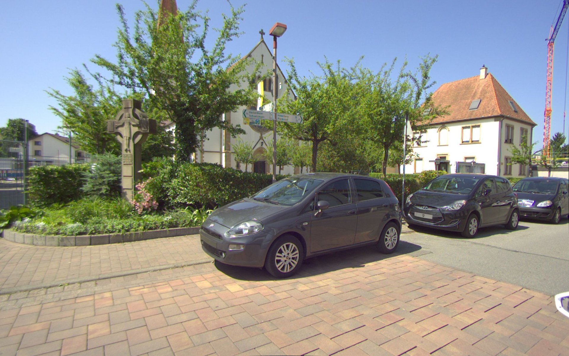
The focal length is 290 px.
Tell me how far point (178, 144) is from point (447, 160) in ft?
119

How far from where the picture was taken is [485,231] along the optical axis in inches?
319

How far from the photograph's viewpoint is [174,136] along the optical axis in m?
7.06

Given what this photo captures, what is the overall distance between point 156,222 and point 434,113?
9542mm

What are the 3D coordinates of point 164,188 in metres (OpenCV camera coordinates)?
(-3.21, 0.22, 7.64)

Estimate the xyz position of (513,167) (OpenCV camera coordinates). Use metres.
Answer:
(26.80, -1.46, 34.49)

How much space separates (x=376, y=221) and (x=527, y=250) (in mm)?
3468

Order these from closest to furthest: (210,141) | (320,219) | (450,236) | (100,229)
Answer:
(320,219) < (100,229) < (450,236) < (210,141)

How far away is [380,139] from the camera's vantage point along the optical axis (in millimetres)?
11481

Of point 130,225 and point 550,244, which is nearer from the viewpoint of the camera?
point 130,225

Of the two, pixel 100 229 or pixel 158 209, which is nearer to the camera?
pixel 100 229

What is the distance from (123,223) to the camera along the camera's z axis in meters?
5.90

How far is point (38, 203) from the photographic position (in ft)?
25.9

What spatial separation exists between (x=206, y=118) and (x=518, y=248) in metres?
7.60

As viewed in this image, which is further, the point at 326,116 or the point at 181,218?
the point at 326,116

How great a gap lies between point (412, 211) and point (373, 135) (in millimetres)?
4821

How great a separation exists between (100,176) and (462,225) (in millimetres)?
9255

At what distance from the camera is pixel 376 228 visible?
5.39 metres

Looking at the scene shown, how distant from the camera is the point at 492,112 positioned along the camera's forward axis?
3141cm

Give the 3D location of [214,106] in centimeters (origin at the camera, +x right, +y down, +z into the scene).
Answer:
(-177, -173, 712)

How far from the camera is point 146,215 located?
7.06 metres

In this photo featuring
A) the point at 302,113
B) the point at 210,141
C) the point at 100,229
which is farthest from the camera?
the point at 210,141

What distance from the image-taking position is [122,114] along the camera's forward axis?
732 cm
